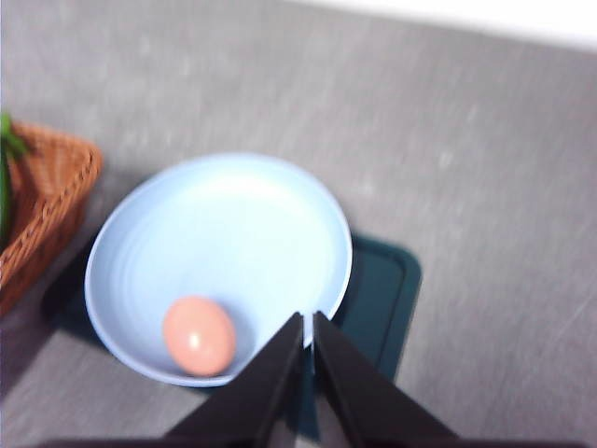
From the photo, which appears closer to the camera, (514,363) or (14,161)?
(514,363)

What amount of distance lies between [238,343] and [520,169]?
32.1cm

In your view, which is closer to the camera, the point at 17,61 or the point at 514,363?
the point at 514,363

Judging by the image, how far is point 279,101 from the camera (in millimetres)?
498

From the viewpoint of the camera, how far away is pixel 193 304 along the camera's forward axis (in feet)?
0.922

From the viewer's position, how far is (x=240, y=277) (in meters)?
0.338

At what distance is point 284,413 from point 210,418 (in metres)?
0.014

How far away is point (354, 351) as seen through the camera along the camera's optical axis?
0.097 metres

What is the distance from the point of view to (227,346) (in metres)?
0.272

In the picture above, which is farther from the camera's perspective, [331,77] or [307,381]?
[331,77]

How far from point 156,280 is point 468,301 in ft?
0.807

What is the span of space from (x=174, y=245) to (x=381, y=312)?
0.582ft

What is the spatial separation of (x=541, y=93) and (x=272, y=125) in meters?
0.321

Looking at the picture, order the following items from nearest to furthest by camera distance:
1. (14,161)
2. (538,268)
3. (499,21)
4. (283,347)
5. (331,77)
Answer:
(283,347) < (538,268) < (14,161) < (331,77) < (499,21)

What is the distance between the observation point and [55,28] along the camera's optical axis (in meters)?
0.611

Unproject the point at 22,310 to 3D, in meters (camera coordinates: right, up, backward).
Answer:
(-0.219, -0.067, -0.326)

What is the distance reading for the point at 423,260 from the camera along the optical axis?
13.99 inches

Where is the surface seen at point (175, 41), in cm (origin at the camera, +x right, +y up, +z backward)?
(-18.0, 25.0, -58.4)

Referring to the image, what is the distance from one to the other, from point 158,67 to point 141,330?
1.223 ft

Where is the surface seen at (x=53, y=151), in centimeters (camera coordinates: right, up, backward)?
(-21.7, 6.1, -36.4)

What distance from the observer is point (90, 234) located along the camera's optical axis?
37.3 centimetres

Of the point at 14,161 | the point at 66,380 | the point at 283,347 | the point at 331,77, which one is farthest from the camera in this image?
the point at 331,77

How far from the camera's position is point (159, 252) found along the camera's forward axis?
1.149 ft
